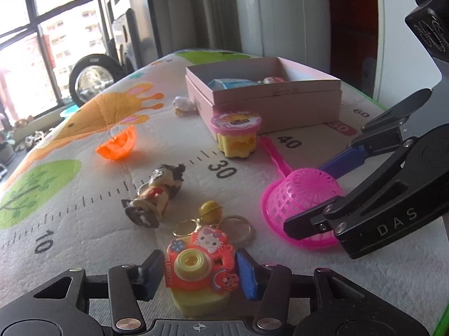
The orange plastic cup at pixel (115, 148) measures 3.0 cm across.
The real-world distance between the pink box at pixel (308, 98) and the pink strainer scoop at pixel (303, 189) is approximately 18.5 cm.
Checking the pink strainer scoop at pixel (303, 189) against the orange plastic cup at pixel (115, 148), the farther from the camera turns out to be the orange plastic cup.
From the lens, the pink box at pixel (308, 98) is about 27.4 cm away.
